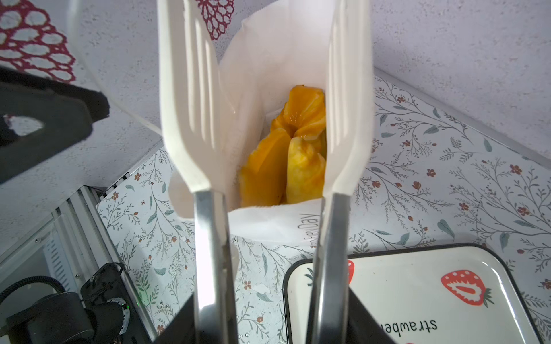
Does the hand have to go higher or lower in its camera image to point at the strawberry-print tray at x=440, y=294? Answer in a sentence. In the camera picture, the vertical way to aim at the strawberry-print tray at x=440, y=294 is down.
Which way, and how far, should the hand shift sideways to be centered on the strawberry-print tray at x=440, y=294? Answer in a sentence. The sideways correction needed to align the end effector with the strawberry-print tray at x=440, y=294 is 26.9 cm to the right.
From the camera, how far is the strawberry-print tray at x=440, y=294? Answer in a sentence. The range from the camera to the strawberry-print tray at x=440, y=294 is 30.6 cm.
